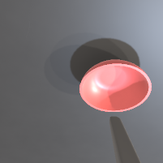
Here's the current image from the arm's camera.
camera depth of the bowl seen at <115, 86>: 302 mm
estimated depth of the point at <53, 59>: 277 mm
farther item, the point at <22, 27> vs the point at <72, 155>: the point at <72, 155>
the point at <114, 160> depth value: 444 mm
far object the point at <1, 88> vs the point at <58, 131>: the point at <58, 131>
3D dist the point at <58, 131> to the point at <53, 59>: 152 mm
